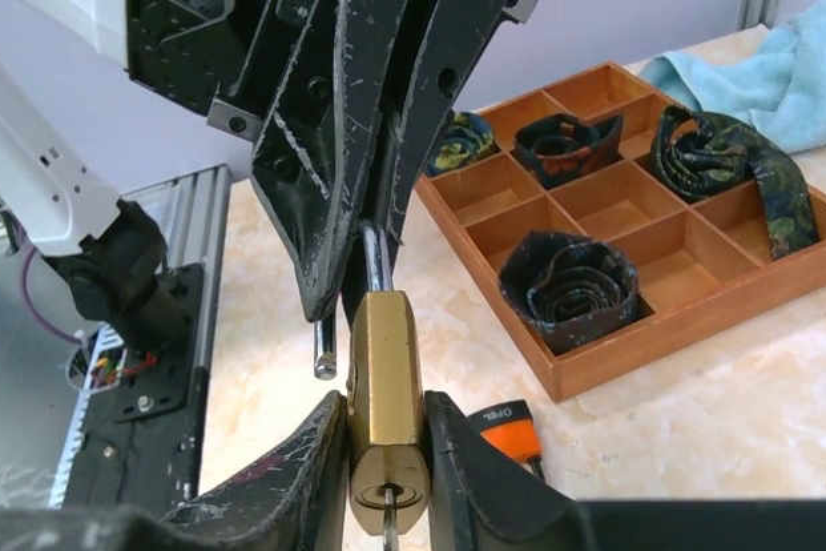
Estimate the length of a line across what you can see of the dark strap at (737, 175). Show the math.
Physical size ~ 15.3 cm
Opposite edges: (659, 125), (816, 227)
Size in the image = sqrt((816 - 659)**2 + (227 - 125)**2) = 187 px
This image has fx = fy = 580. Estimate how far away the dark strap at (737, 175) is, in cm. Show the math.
Depth = focal length * physical size / size in the image = 580 * 15.3 / 187 = 47.5 cm
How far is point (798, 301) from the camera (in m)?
0.44
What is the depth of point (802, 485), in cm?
35.6
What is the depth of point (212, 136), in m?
0.77
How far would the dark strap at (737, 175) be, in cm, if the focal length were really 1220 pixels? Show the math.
Depth = focal length * physical size / size in the image = 1220 * 15.3 / 187 = 99.8 cm
